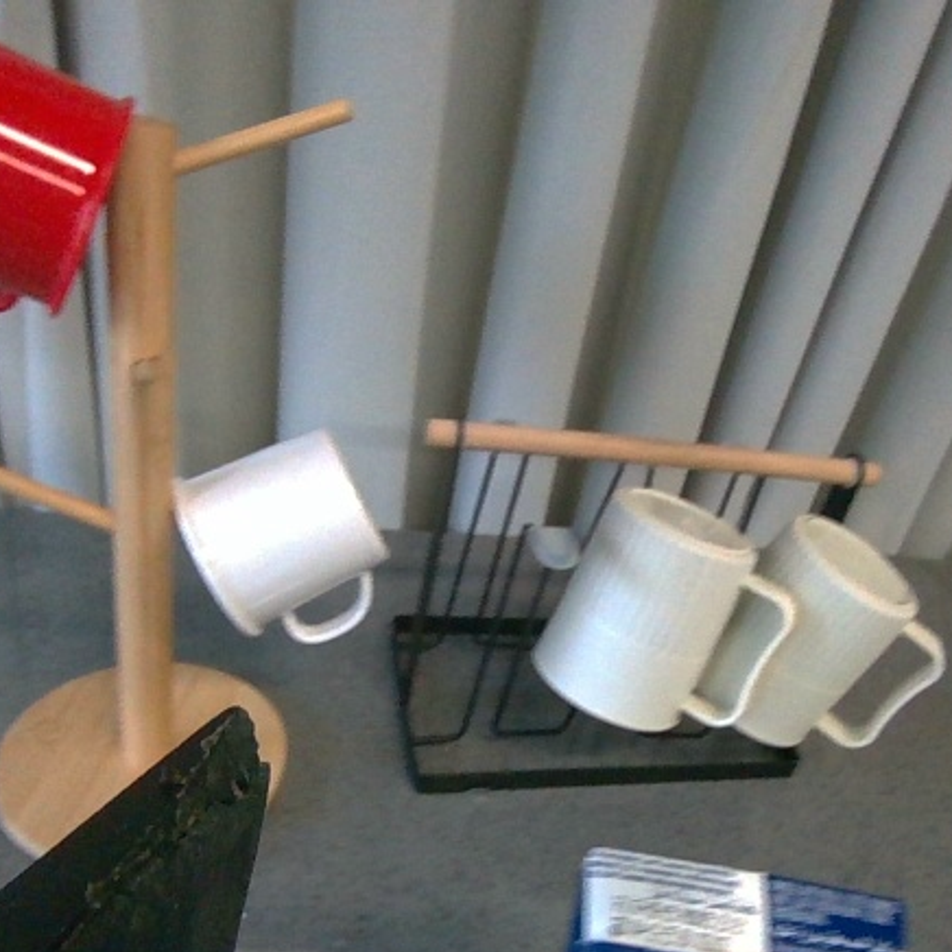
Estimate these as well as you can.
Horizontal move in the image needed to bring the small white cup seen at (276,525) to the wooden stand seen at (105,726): left.
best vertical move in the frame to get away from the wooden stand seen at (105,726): up
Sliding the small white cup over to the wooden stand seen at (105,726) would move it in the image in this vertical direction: down.
